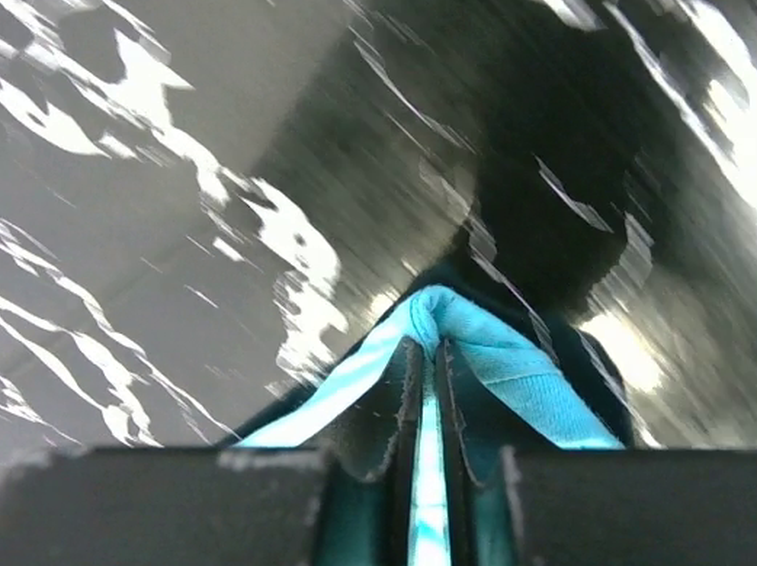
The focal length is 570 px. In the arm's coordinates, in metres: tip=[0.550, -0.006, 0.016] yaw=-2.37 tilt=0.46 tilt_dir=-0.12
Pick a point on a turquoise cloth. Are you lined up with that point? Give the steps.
Turquoise cloth: pixel (509, 364)
Spot straight below the gripper: (435, 340)
Error right in the picture ≈ 0.021 m
Error up in the picture ≈ 0.003 m
Picture right, in the arm's axes = (cos(yaw), sin(yaw)) = (cos(-2.37), sin(-2.37)) = (-0.717, -0.697)
Picture up, in the arm's axes = (-sin(yaw), cos(yaw)) = (0.697, -0.717)
Move = error right × picture right + error up × picture up = 0.021 × (-0.717, -0.697) + 0.003 × (0.697, -0.717) = (-0.013, -0.017) m
Goal = tip + move = (0.550, -0.006) + (-0.013, -0.017) = (0.537, -0.023) m
Distance to move = √((-0.013)² + (-0.017)²) = 0.021 m
Lined up (within 0.02 m)? 0.021 ≥ 0.02, so no
